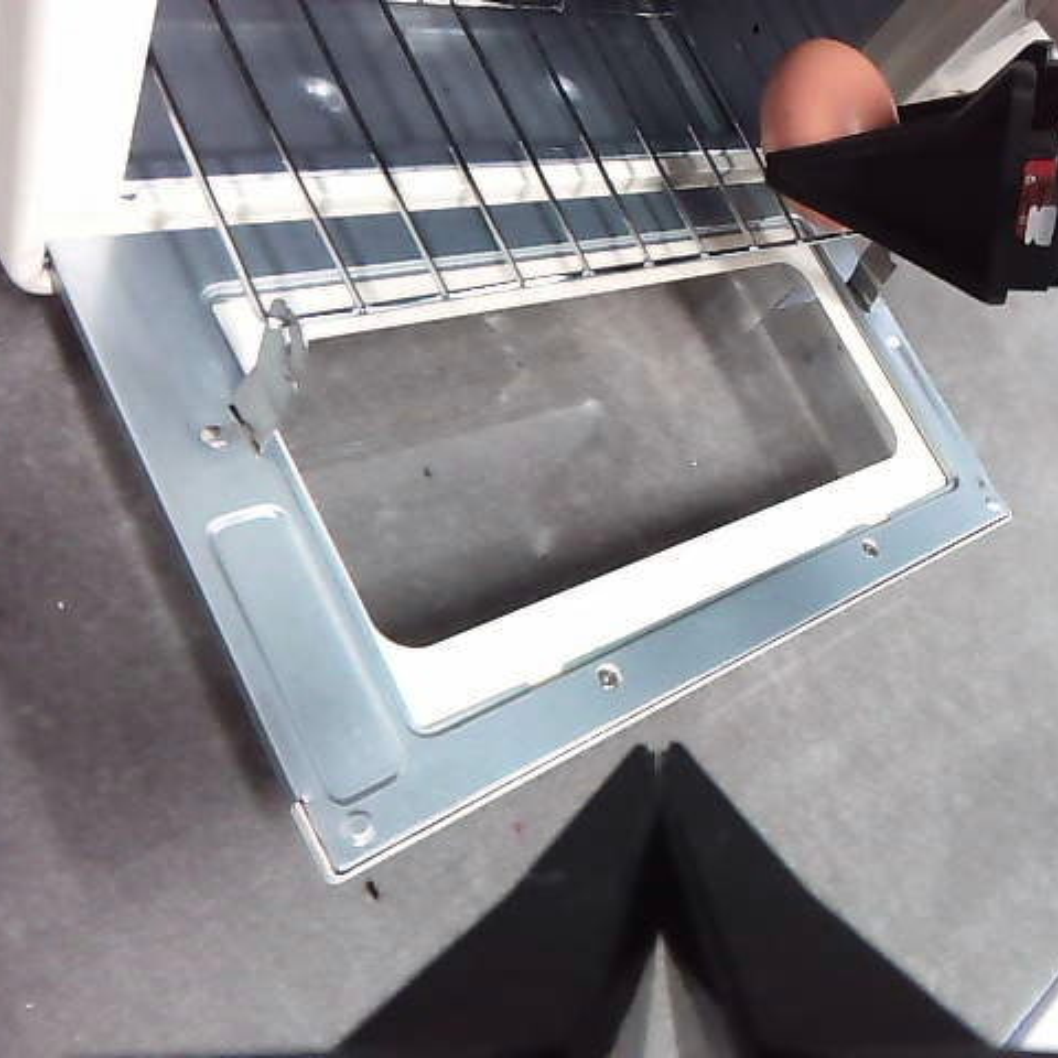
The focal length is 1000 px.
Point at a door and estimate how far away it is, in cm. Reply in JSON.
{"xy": [336, 664], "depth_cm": 22.6}
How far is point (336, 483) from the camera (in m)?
0.30
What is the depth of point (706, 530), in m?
0.37
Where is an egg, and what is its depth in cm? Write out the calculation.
Pixel: (823, 100)
Edges: (762, 103), (882, 75)
Span in pixels = √((882 - 762)² + (103 - 75)²) = 123 px
Physical span ≈ 4.0 cm
Depth = focal length × physical span / span in pixels = 1000 × 4.0 / 123 = 32.5 cm
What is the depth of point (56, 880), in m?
0.22
